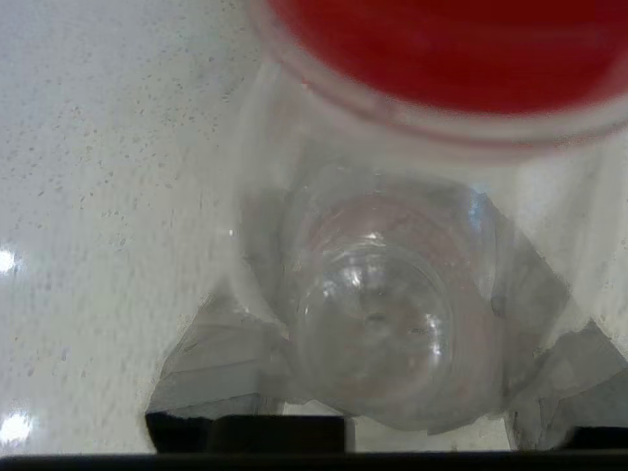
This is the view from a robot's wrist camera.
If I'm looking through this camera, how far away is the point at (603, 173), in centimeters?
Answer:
19
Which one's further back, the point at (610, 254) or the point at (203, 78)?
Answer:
point at (203, 78)
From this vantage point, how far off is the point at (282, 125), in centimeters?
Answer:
21
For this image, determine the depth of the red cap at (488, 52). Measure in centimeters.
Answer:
21
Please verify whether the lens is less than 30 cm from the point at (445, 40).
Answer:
yes
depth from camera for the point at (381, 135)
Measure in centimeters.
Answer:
20
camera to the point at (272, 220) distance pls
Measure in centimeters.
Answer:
19
